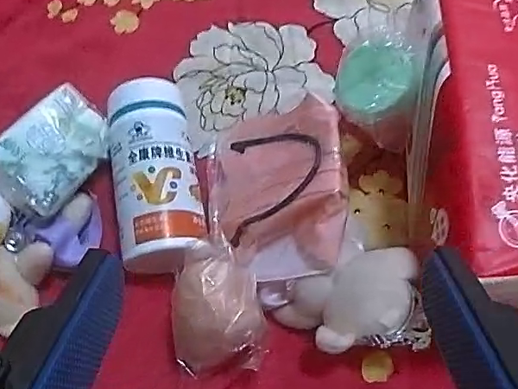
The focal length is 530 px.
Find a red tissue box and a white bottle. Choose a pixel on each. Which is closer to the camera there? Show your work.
Red tissue box: at (513, 135), depth ≈ 21.4 cm
White bottle: at (154, 174), depth ≈ 27.7 cm
Compare the depths: 21.4 < 27.7
Closer to the camera: red tissue box
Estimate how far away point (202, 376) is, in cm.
23.9
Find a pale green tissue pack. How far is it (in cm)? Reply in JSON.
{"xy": [47, 149], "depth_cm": 28.5}
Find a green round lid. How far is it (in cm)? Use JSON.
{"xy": [375, 87], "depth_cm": 26.5}
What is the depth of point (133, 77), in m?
0.361
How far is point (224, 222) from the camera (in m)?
0.282
